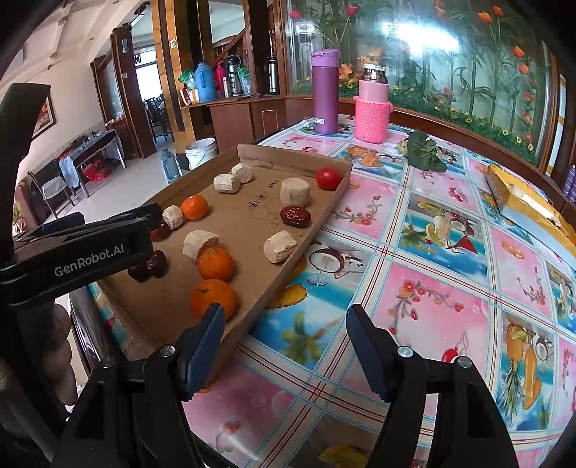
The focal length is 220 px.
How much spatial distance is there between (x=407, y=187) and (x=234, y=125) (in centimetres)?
152.6

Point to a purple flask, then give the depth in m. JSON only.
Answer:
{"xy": [325, 92], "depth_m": 0.412}

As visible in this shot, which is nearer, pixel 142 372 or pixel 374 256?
pixel 142 372

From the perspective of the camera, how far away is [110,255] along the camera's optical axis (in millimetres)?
74

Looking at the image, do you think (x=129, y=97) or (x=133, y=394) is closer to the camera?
(x=133, y=394)

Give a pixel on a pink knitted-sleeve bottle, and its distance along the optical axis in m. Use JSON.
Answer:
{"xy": [373, 108], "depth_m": 0.376}

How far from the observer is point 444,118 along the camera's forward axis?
0.86 metres

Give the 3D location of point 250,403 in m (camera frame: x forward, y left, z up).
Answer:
(0.121, 0.023, -0.104)

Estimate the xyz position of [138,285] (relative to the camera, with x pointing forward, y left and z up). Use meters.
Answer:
(0.192, 0.152, -0.038)

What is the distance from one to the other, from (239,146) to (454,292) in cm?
37.7

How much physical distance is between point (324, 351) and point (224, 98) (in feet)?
6.13

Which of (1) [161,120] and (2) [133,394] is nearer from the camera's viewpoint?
(2) [133,394]

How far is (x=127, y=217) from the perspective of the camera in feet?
0.31

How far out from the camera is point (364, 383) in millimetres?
125

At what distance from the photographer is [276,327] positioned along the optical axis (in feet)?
0.53

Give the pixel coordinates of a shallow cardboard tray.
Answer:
(252, 317)

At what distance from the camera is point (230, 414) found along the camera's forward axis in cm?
11.5

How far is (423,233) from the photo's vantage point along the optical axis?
8.90 inches

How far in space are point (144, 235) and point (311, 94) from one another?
5.042ft

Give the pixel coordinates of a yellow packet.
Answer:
(522, 202)

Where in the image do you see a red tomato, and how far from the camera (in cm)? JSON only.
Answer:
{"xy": [328, 178], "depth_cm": 27.7}

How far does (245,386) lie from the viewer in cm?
13.0
